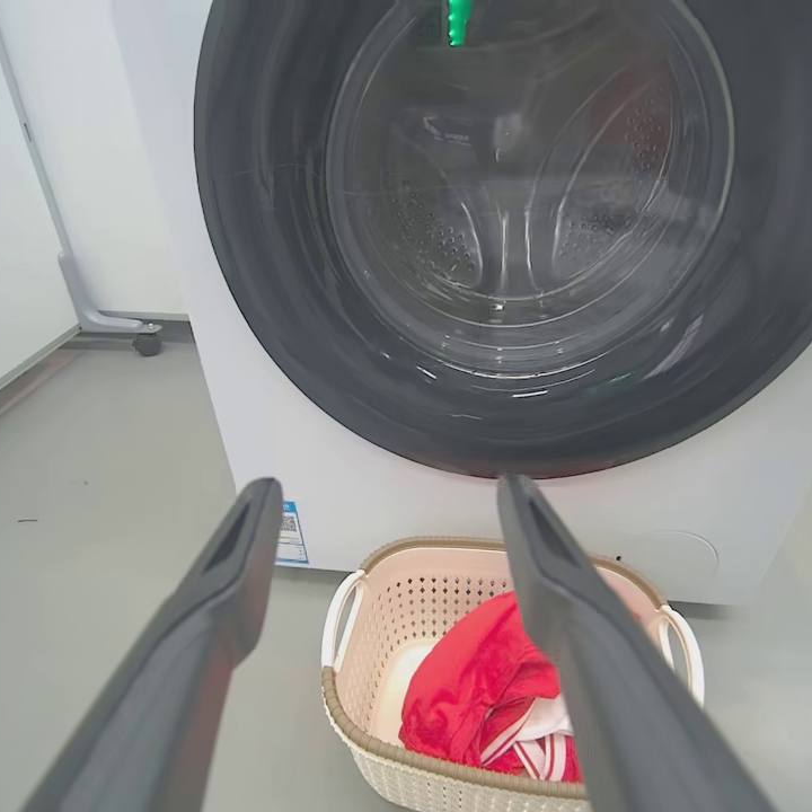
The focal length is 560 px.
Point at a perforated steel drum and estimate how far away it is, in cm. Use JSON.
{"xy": [435, 238], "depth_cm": 48.4}
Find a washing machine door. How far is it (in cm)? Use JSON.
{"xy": [267, 281], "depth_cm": 45.2}
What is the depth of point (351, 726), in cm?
37.9
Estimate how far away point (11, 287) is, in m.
1.002
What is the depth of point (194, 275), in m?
0.487
